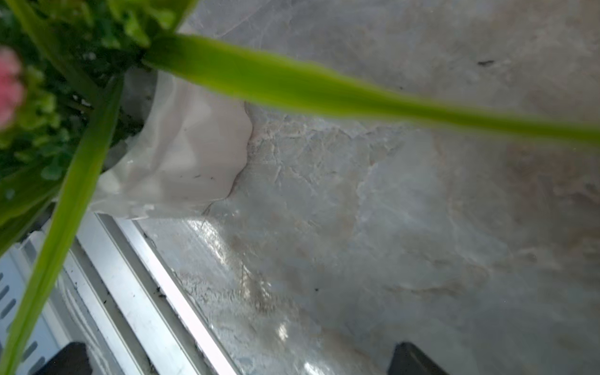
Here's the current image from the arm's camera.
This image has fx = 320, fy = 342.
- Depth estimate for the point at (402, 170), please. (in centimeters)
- 17.5 cm
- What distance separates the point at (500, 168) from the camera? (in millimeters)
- 170 mm
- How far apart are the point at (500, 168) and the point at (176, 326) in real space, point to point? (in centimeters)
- 18.6 cm
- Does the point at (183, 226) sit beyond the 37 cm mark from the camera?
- no
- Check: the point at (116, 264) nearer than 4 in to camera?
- no
